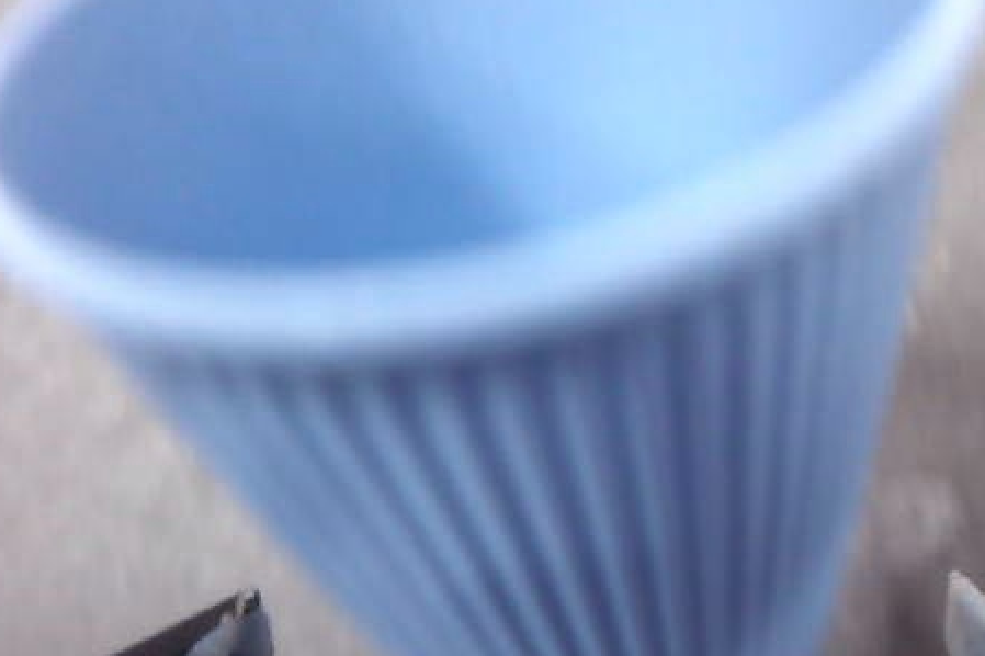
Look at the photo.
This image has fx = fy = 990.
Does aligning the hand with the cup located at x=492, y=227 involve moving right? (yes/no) no
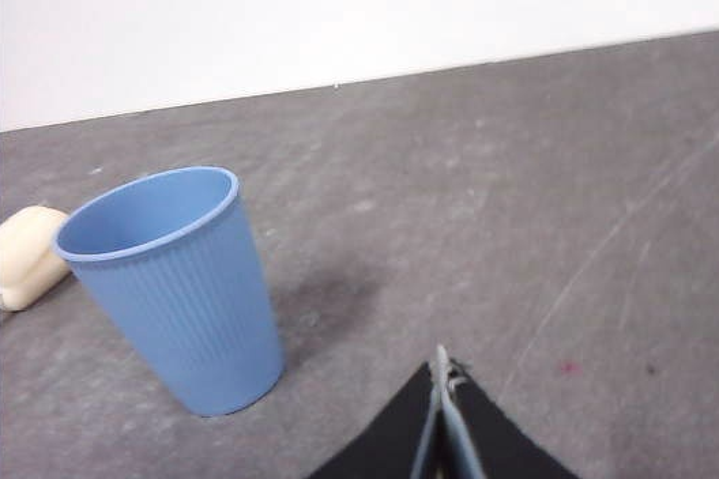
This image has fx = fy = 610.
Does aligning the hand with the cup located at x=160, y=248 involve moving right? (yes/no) no
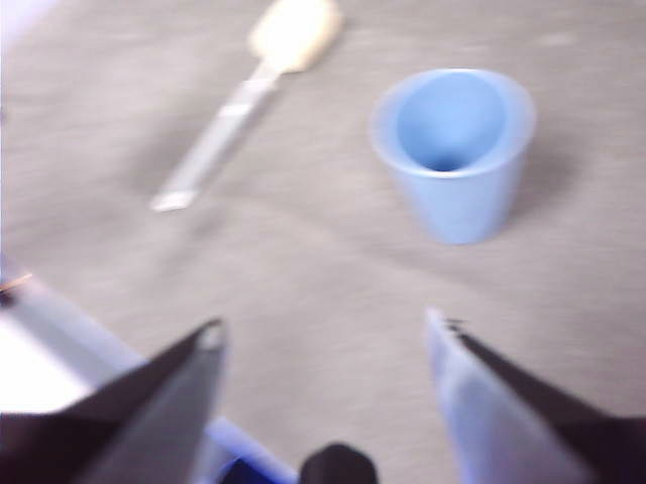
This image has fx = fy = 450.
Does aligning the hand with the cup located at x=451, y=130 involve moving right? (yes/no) yes
